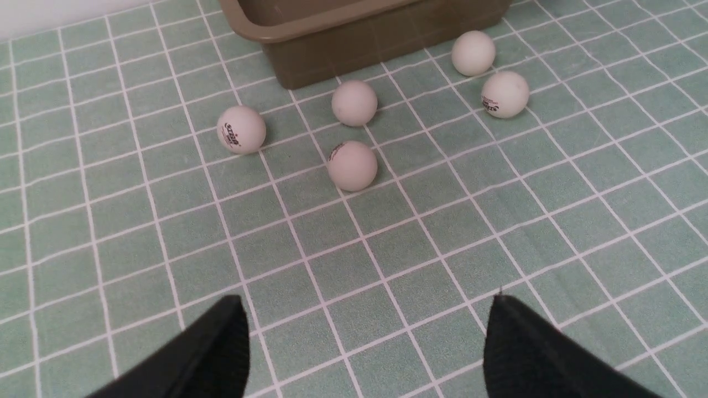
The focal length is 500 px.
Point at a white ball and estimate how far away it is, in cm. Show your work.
Position in the image: (355, 103)
Edge pixels: (338, 87), (370, 119)
Size in pixels = sqrt((370 - 338)^2 + (119 - 87)^2) = 45 px
Actual size: about 3.9 cm
Depth = focal length * actual size / size in pixels = 500 * 3.9 / 45 = 43.3 cm
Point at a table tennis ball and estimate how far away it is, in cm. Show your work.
Position in the image: (241, 125)
Edge pixels: (217, 129), (265, 129)
Size in pixels = 265 - 217 = 48 px
Actual size: about 3.9 cm
Depth = focal length * actual size / size in pixels = 500 * 3.9 / 48 = 40.6 cm
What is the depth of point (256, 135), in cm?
41.1
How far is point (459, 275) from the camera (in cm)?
37.0
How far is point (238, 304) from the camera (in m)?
0.108
